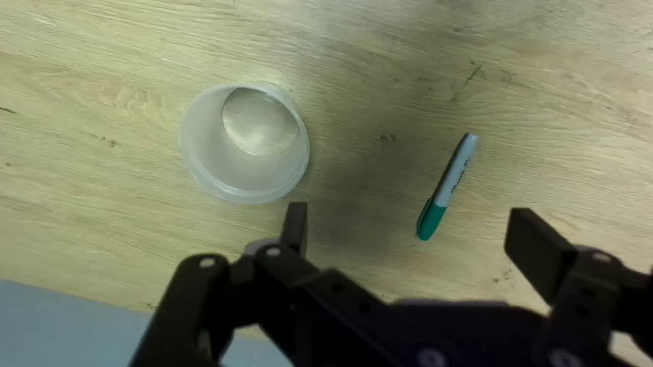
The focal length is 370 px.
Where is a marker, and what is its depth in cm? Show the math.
Location: (436, 205)
Opposite edges: (420, 238), (472, 134)
Span in pixels = √((472 − 420)² + (238 − 134)²) = 116 px
True span ≈ 13.6 cm
Distance = focal length × true span / span in pixels = 370 × 13.6 / 116 = 43.4 cm
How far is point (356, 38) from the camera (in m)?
0.365
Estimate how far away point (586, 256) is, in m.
0.117
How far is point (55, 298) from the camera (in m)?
0.530
